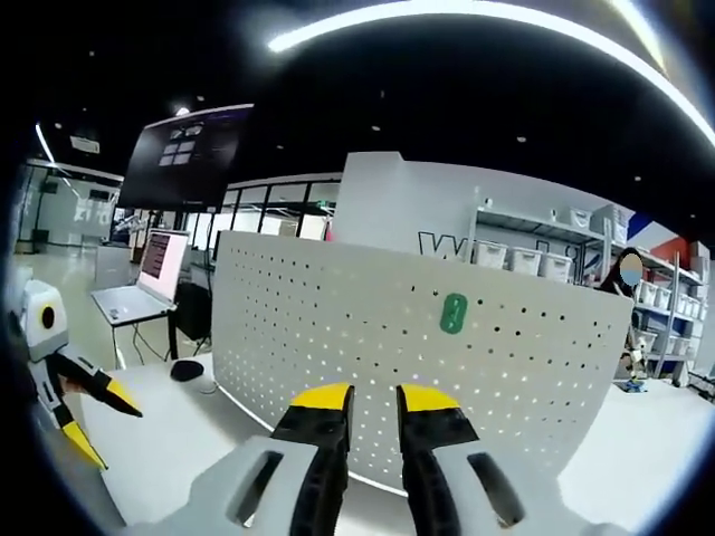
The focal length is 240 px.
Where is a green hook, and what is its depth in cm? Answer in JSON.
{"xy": [451, 314], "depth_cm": 24.7}
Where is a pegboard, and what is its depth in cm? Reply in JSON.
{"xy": [369, 346], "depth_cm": 28.5}
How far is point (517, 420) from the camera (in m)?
0.205
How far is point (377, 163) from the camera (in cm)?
284.5
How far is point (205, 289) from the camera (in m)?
2.201
